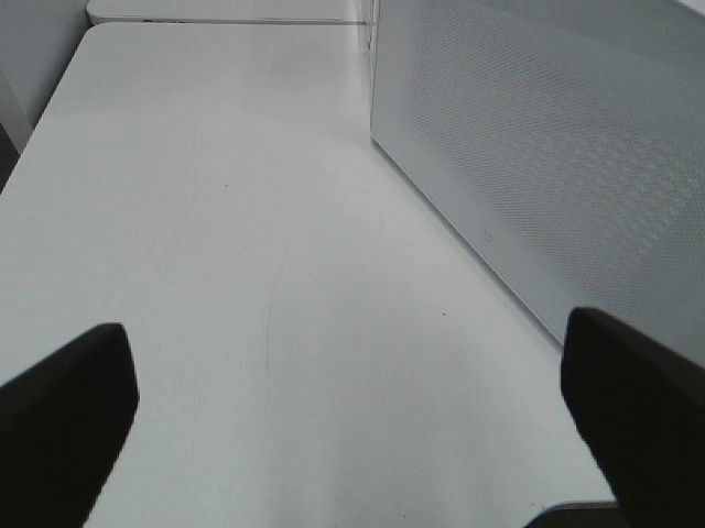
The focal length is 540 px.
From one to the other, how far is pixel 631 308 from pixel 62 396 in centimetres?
30.7

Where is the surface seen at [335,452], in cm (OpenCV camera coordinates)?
(-0.9, 13.2, 33.8)

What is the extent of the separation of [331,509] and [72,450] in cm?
25.3

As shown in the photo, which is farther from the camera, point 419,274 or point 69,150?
point 69,150

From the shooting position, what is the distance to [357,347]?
388 millimetres

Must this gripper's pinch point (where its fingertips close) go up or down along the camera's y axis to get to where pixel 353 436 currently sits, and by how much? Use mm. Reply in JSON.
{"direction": "down", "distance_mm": 93}

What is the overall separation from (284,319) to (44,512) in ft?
1.03

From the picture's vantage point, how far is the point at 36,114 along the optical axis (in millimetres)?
582

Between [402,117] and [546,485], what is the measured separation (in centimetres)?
30.1

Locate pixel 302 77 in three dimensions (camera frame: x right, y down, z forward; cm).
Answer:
(-5.4, -18.4, 61.8)

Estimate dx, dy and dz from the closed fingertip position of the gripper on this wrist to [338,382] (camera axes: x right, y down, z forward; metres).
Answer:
(-0.008, 0.065, 0.249)

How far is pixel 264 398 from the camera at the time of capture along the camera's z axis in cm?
36.0

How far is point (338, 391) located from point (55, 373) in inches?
11.21

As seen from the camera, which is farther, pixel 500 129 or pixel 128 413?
pixel 500 129

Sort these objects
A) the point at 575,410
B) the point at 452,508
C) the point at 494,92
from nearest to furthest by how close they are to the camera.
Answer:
the point at 575,410, the point at 452,508, the point at 494,92

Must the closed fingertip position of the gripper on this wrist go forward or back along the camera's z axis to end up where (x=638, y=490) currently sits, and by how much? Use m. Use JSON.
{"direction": "back", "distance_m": 0.024}

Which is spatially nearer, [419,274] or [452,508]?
[452,508]

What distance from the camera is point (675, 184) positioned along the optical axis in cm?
26.7

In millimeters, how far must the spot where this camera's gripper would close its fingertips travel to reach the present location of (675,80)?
222

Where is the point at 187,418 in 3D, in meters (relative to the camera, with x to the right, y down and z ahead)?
(-0.104, 0.114, 0.350)

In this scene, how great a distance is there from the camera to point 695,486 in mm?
81

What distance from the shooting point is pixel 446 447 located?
0.34 m

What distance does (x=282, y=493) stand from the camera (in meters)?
0.32

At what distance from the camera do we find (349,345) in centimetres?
38.8

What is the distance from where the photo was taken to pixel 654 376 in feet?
0.30

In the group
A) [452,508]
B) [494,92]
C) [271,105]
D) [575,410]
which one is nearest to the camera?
[575,410]

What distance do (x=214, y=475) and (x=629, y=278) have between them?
267 mm
